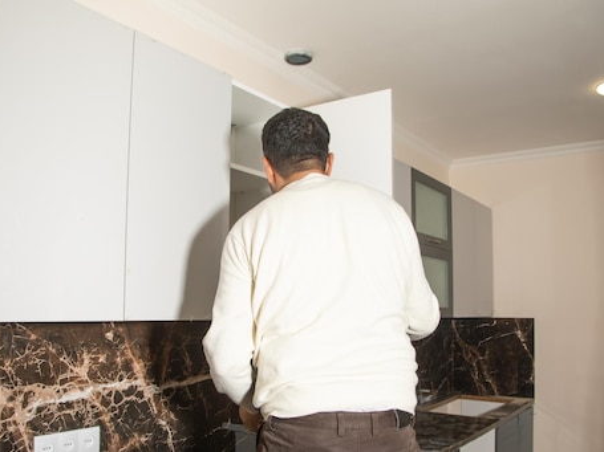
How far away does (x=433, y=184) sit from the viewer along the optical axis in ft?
10.7

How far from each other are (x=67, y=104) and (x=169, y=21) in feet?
2.85

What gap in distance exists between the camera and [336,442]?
50.3 inches

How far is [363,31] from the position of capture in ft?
7.96

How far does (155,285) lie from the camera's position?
160 centimetres

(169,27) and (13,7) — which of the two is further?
(169,27)

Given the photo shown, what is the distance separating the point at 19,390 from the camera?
5.05ft

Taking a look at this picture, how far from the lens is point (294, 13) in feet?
7.45

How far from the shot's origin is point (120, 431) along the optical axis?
180 centimetres

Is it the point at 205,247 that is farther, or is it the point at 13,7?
the point at 205,247

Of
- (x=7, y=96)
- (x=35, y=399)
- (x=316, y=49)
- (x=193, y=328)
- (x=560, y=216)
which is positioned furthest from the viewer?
(x=560, y=216)

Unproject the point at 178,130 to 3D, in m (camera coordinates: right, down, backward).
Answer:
(-0.32, -0.25, -1.70)

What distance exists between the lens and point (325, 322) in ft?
4.27

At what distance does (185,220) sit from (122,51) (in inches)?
17.6

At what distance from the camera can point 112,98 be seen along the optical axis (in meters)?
1.51

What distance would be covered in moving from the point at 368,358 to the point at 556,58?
1927 millimetres

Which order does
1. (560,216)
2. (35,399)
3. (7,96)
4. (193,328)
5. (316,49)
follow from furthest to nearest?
1. (560,216)
2. (316,49)
3. (193,328)
4. (35,399)
5. (7,96)

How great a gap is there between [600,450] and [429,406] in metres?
1.14

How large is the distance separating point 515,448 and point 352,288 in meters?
2.37

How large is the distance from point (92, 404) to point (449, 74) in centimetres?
201

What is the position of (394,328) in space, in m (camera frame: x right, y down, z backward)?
(0.19, 0.21, -1.36)

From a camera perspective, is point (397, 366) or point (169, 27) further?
point (169, 27)

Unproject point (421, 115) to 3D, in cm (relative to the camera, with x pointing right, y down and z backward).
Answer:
(63, -58, -346)
